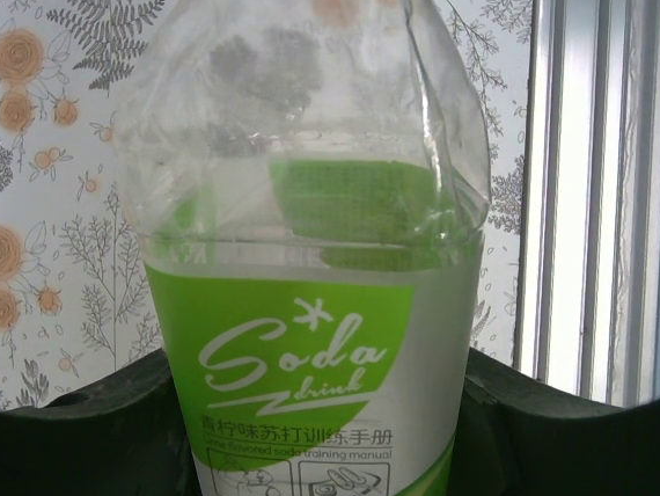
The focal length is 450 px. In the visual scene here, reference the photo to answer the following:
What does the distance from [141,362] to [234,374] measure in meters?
0.03

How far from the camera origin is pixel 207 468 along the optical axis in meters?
0.08

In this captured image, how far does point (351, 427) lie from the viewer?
72mm

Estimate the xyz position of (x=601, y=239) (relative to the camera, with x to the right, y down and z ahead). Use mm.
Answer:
(185, -6, 312)

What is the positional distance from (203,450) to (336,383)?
0.03 meters

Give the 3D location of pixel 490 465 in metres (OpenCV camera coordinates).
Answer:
(0.026, 0.035, 0.072)

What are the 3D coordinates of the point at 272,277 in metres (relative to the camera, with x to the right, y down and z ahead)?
(-0.008, 0.004, 0.063)

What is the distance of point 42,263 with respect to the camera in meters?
0.33

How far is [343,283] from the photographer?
0.06m

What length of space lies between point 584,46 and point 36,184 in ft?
1.32

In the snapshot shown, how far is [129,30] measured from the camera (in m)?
0.33

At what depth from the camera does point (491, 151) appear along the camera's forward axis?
31.6 cm

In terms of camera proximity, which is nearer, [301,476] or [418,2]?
[301,476]

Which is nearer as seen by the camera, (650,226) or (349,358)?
(349,358)

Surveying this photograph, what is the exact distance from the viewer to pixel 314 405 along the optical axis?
7.0 cm

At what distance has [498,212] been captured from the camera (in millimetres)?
314

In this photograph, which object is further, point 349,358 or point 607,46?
point 607,46

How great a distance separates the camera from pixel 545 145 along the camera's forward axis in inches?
12.38

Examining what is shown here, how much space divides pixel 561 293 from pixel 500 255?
0.05m

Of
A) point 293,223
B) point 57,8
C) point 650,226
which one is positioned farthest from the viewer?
point 57,8

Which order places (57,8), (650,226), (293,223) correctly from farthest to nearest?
1. (57,8)
2. (650,226)
3. (293,223)

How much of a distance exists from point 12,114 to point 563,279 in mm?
415

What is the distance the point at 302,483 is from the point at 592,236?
11.88 inches
